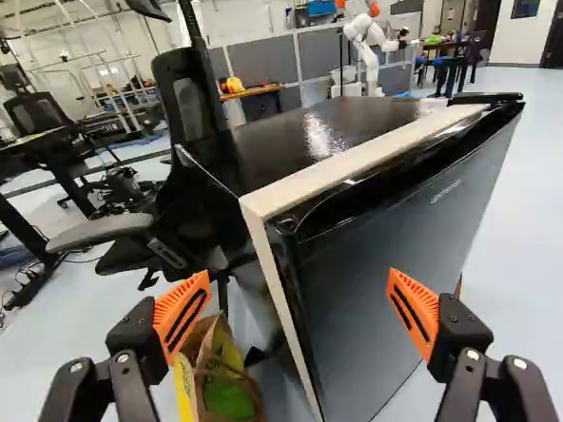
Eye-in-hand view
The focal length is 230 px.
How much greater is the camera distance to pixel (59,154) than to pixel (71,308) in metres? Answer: Around 0.451 m
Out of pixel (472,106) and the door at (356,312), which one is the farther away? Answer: Pixel (472,106)
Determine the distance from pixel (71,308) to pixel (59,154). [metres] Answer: Around 1.106 m
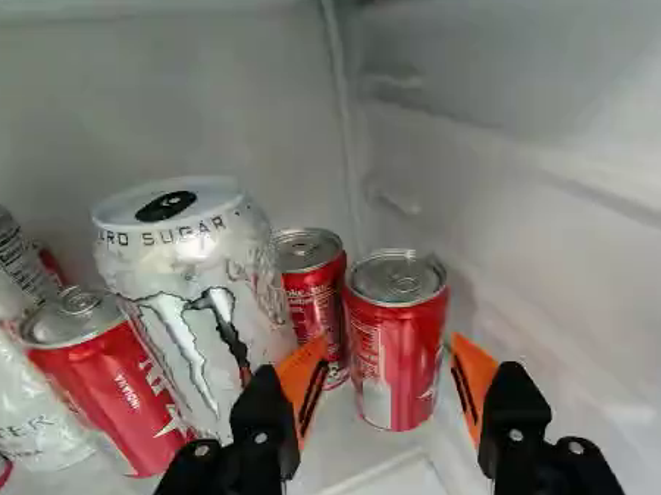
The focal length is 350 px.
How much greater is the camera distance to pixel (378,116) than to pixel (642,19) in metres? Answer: Around 0.188 m
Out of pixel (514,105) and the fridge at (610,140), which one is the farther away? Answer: Pixel (514,105)
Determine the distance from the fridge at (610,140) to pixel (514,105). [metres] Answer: Around 0.050 m
